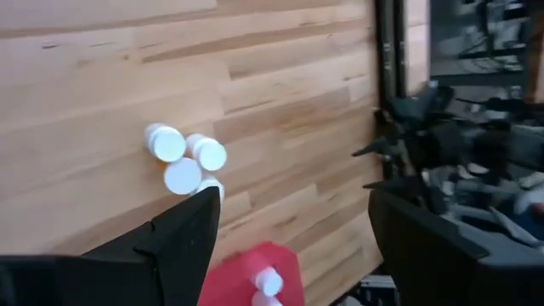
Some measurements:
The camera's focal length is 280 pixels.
If the arm reached for the image centre instead of the white-capped bottle near (x=182, y=172), which way would it need to shift to reach the white-capped bottle near (x=182, y=172), right or left?
=> left
Dragging the white-capped bottle near (x=182, y=172) to the right in the image: away from the centre or toward the centre?
=> toward the centre
